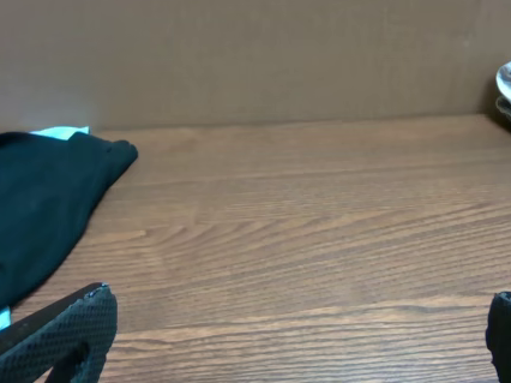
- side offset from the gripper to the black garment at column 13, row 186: left 31.4 cm
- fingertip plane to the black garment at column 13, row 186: 29.4 cm
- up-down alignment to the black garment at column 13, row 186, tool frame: down 12.9 cm
